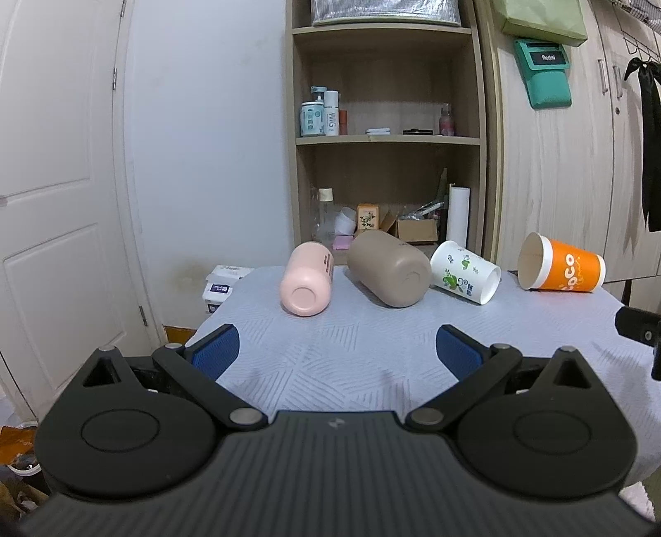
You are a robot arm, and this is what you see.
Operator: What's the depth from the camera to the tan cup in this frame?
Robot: 13.5 inches.
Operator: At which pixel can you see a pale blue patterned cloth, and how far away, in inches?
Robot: x=372, y=343, 11.8 inches
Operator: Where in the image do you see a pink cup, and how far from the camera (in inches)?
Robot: x=307, y=279, 13.2 inches
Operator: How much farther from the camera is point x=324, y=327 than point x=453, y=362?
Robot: 8.3 inches.
